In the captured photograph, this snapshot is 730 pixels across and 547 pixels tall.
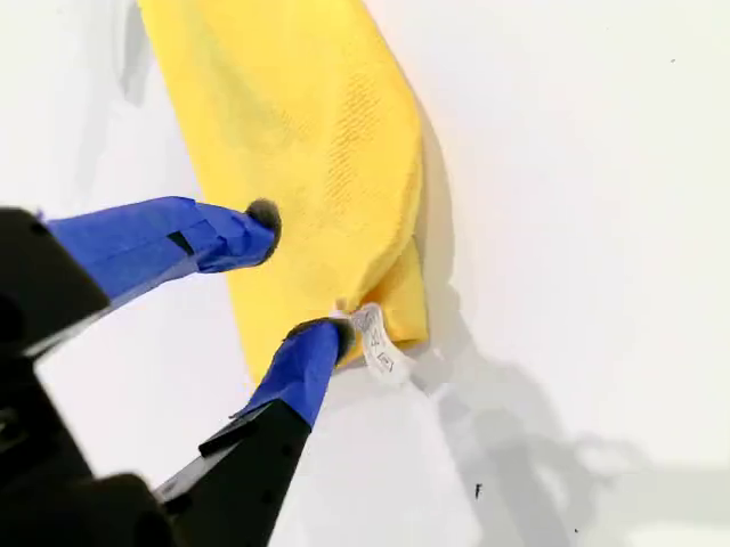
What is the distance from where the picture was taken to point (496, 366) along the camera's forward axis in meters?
0.177

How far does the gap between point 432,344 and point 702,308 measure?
0.086 meters

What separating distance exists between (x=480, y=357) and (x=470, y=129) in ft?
0.259

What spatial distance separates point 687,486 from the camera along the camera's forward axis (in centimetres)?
14.4

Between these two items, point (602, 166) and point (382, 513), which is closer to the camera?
point (602, 166)

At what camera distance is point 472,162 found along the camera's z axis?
0.579 ft

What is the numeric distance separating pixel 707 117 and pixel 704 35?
2.1 centimetres

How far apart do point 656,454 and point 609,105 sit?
0.101 metres

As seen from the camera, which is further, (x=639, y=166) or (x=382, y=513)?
(x=382, y=513)

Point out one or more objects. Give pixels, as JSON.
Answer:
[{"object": "white tag", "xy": [382, 348]}]

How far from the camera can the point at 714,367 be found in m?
0.138

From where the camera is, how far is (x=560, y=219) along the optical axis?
16.0 cm

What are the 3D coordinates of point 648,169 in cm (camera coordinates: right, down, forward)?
(7.8, -2.9, 14.4)

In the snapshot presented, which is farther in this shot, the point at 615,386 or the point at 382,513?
the point at 382,513

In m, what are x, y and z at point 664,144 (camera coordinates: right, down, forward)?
(0.080, -0.035, 0.141)

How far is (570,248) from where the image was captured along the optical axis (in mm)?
159

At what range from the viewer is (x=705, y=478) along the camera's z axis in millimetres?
141

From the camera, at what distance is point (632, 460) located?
0.152 meters
